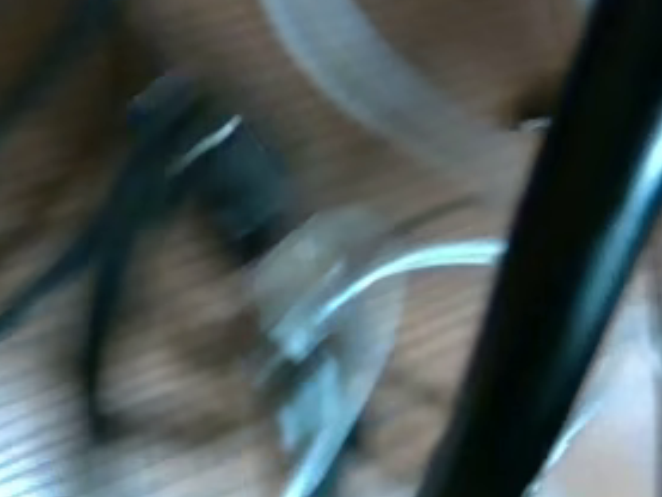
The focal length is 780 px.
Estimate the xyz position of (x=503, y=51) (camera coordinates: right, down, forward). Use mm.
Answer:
(46, -54, 221)

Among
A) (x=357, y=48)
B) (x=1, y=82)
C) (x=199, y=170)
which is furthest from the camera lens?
(x=357, y=48)

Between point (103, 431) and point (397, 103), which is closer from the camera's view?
point (103, 431)

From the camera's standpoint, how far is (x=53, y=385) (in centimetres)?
15.0

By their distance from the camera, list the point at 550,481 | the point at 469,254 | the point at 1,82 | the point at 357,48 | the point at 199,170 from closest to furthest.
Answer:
the point at 1,82, the point at 199,170, the point at 357,48, the point at 469,254, the point at 550,481

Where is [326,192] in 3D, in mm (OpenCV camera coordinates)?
(-2, -13, 187)

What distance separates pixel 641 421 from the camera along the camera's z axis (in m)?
0.274

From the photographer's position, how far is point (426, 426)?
0.699 ft

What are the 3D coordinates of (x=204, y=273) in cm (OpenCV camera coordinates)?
(-2.8, 0.6, 16.9)

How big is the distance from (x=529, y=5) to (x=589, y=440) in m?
0.136

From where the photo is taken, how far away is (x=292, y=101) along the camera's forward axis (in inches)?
7.09

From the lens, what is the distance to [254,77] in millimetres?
173

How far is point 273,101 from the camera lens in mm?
177

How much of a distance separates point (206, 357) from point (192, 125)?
0.051 metres

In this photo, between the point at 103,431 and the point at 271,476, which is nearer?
the point at 103,431

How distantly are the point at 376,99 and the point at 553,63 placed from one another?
6.7 cm

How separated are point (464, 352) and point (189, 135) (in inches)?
4.01

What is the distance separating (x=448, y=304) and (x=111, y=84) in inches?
4.27

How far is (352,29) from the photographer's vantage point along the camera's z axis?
0.620 ft

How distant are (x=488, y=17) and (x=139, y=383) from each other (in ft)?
0.441

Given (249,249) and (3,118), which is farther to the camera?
(249,249)

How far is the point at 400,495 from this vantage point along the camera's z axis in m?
0.209

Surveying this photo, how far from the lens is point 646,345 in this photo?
27.2cm
